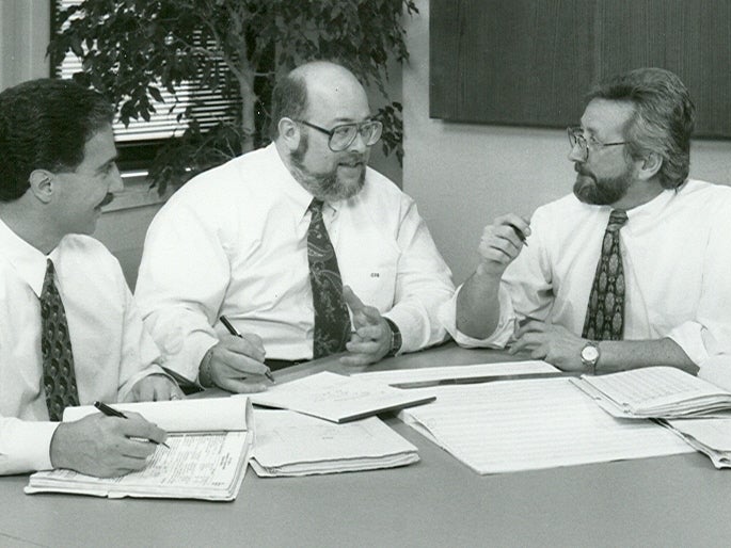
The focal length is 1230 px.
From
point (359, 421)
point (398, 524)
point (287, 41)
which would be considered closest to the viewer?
point (398, 524)

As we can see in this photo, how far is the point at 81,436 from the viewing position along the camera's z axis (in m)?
1.79

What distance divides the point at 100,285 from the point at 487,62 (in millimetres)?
1850

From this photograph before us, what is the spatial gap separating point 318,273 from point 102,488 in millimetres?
1424

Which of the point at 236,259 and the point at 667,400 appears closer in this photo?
the point at 667,400

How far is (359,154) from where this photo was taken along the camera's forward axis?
3185 mm

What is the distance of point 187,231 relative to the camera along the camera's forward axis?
3050 mm

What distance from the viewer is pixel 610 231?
3041mm

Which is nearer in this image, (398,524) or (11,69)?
(398,524)

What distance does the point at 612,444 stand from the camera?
204cm

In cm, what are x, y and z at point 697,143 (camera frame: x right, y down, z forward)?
(95, -38, 357)

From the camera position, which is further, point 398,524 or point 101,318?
point 101,318

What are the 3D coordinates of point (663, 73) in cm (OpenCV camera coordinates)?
(74, -50, 309)

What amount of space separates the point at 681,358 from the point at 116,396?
1.22m

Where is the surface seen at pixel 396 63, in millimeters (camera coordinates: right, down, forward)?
(113, -768, 4491)

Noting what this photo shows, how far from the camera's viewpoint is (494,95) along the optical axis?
12.8 feet

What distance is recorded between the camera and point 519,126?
12.9 ft

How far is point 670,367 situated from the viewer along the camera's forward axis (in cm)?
252

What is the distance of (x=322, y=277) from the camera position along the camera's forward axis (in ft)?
10.2

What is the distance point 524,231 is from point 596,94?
1.89 feet

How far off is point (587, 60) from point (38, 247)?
1.95 m

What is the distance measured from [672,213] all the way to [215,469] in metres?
1.62

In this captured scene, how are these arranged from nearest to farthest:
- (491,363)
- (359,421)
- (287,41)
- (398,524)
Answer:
(398,524)
(359,421)
(491,363)
(287,41)
